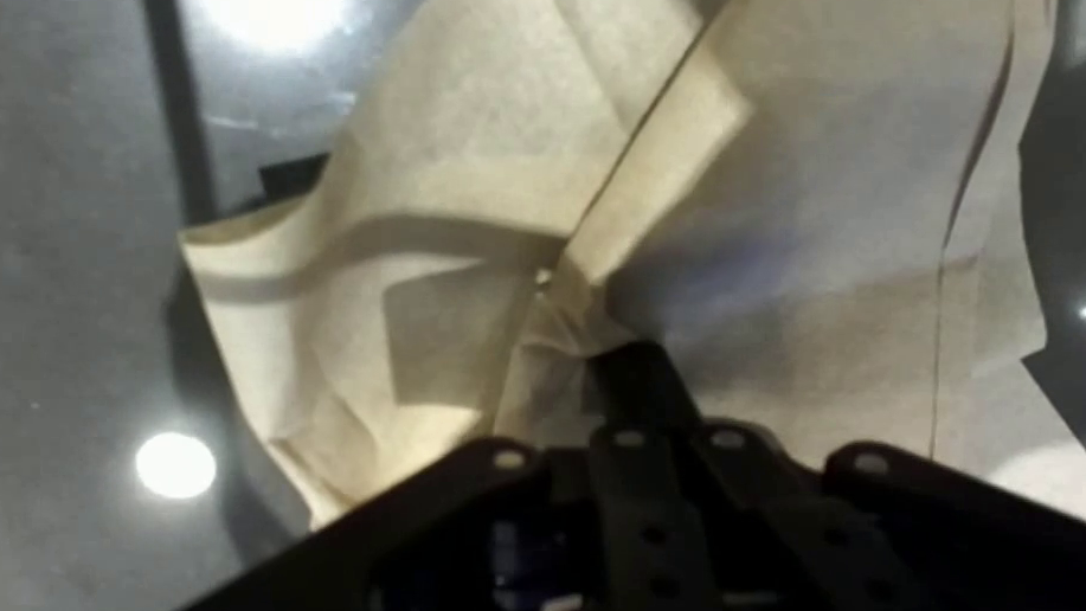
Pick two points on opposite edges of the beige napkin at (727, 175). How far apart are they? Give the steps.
True span ≈ 14.8 cm
Edge pixels: (192, 231), (1017, 145)
Apparent span = √((1017 - 192)² + (231 - 145)²) = 829 px
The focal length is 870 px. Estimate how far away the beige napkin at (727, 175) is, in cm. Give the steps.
Depth = focal length × true span / apparent span = 870 × 14.8 / 829 = 15.5 cm
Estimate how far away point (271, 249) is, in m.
0.161
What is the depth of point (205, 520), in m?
0.191
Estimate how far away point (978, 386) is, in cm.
17.5
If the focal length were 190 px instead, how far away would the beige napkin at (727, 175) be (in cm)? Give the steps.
Depth = focal length × true span / apparent span = 190 × 14.8 / 829 = 3.4 cm
